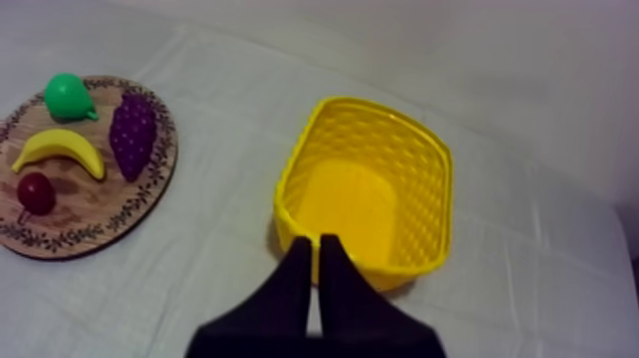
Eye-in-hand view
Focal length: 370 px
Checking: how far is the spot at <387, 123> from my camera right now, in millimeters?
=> about 463 millimeters
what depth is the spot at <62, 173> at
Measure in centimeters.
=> about 38.7 centimeters
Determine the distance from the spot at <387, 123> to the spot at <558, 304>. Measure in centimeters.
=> about 38.7 centimeters
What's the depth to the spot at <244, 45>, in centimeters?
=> about 62.3 centimeters
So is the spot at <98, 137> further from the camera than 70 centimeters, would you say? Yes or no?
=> no
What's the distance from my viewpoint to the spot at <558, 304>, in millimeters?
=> about 471 millimeters
